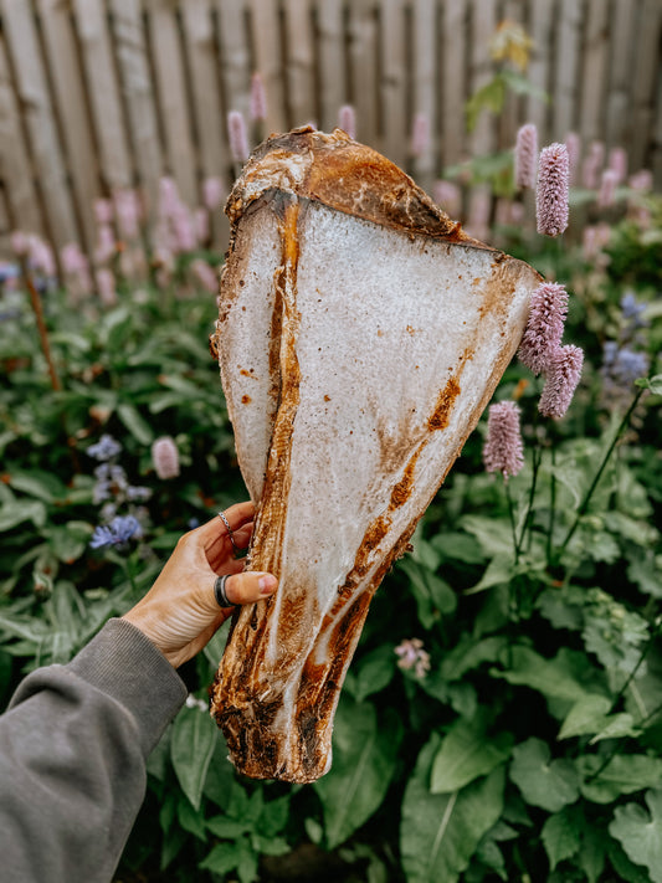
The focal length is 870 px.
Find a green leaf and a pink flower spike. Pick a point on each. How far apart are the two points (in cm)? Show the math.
Green leaf: pixel (357, 768), depth ≈ 79.2 cm
Pink flower spike: pixel (553, 190), depth ≈ 55.4 cm
Offset in the image plane ≈ 47.4 cm
Depth offset = 79.2 - 55.4 = 23.8 cm
Distance = sqrt(offset in the image plane^2 + depth offset^2) = sqrt(47.4^2 + 23.8^2) = 53.0 cm
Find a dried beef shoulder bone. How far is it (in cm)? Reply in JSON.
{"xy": [340, 411], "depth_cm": 57.6}
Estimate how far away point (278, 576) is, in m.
0.580
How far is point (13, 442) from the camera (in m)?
1.063
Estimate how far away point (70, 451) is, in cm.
99.5
